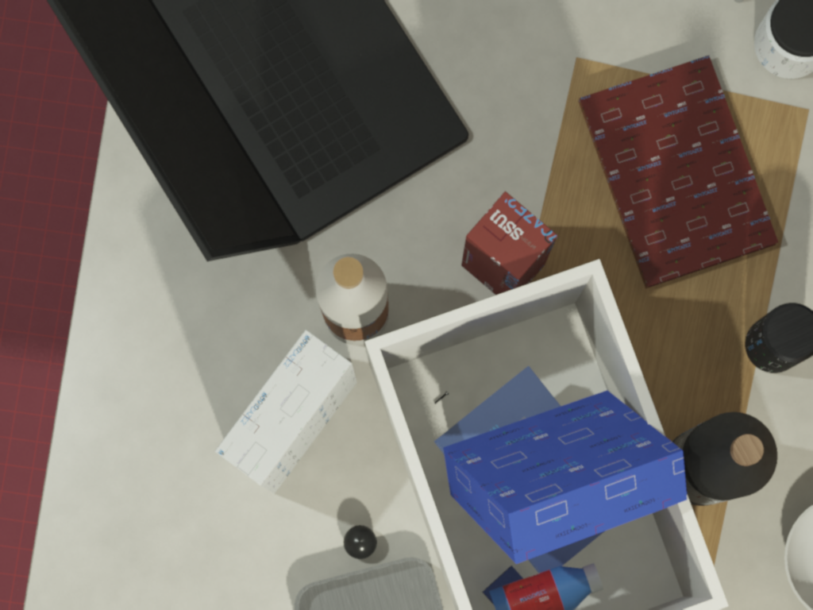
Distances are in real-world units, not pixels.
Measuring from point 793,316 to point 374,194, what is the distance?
0.499 m

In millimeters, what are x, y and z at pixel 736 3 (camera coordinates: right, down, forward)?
(391, -357, 2274)

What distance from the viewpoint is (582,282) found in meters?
2.047

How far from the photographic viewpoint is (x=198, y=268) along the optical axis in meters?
2.230

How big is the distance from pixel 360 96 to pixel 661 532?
0.611 meters

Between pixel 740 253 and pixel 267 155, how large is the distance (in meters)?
0.559

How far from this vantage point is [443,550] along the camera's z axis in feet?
6.449

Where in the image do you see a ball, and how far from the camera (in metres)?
(360, 542), 2.148 metres

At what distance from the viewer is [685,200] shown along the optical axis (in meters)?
2.223

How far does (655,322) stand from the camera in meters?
2.220

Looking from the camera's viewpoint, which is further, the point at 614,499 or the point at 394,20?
the point at 394,20

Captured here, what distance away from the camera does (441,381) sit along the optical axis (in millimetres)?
2208

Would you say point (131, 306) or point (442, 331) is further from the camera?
point (131, 306)

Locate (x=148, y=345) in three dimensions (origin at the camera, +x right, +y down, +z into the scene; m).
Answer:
(-0.298, 0.046, 2.218)

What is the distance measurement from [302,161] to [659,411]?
504 millimetres

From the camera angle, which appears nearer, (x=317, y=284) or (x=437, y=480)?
(x=317, y=284)

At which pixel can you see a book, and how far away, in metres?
(677,171), 2.227 metres

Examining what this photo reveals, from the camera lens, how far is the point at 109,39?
6.951 feet

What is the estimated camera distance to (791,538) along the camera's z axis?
2.154 meters
